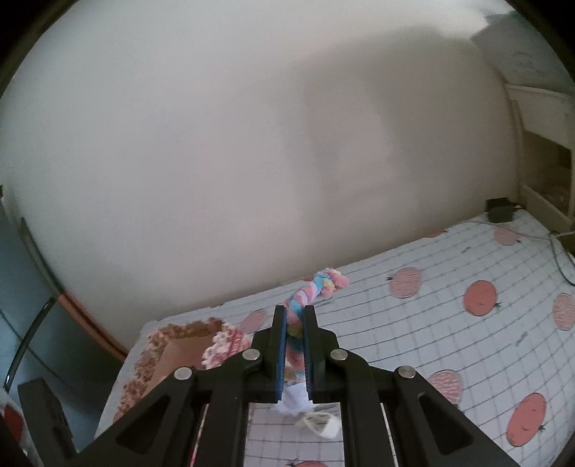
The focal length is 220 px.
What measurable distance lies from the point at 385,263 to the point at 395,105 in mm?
323

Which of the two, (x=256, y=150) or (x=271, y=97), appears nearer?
(x=271, y=97)

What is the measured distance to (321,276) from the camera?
145mm

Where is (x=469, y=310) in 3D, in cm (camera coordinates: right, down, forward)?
(27.1, 8.8, 24.8)

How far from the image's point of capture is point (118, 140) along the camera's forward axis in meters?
0.397

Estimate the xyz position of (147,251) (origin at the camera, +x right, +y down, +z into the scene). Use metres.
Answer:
(-0.452, -0.005, 0.593)

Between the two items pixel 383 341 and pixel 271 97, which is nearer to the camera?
pixel 383 341

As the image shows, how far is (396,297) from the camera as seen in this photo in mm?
346

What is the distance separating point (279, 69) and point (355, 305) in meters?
0.466

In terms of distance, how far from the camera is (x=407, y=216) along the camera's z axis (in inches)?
17.96

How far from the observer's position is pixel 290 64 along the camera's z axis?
30.4 centimetres

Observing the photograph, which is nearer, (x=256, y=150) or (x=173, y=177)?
(x=256, y=150)

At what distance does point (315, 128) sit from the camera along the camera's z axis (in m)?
0.377

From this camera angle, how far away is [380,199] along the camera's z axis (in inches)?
17.48

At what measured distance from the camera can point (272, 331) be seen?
94 mm

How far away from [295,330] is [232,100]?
43.8 centimetres

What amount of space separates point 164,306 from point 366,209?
0.769 metres

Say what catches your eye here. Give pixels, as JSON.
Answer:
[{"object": "pastel braided hair tie", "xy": [313, 291]}]
